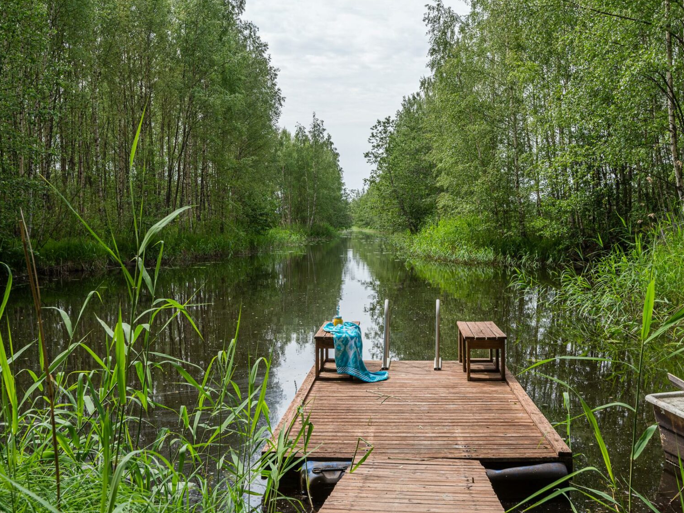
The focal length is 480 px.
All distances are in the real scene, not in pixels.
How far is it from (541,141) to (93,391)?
19987 mm

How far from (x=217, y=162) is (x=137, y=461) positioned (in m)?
24.1

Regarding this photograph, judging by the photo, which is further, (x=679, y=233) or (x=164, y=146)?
(x=164, y=146)

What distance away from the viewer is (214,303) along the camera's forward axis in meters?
11.8

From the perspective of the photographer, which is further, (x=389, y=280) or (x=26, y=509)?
(x=389, y=280)

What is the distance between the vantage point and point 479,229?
68.5 ft

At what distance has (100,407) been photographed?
178 cm

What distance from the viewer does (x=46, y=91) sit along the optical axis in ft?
43.4

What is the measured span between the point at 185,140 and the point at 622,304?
20.6 m

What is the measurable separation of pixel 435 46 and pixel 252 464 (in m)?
25.0

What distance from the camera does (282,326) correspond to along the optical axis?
31.9ft

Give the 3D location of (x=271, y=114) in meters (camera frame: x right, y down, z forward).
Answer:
(-4.80, -9.75, 33.28)

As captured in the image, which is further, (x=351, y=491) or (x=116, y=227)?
(x=116, y=227)

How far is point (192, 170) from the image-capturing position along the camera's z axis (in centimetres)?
2671

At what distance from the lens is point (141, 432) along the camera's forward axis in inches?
194

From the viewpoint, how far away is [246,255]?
2736cm

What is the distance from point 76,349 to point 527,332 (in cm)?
748

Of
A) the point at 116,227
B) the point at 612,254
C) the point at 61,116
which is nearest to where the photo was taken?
the point at 612,254

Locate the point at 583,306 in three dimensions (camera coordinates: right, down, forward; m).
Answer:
(4.65, 0.96, 9.03)

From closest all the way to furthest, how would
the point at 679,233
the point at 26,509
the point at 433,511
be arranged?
the point at 26,509
the point at 433,511
the point at 679,233

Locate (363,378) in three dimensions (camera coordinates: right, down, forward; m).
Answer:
(0.26, 1.44, 5.75)

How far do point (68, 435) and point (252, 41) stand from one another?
31351 millimetres

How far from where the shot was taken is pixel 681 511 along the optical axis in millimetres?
3417
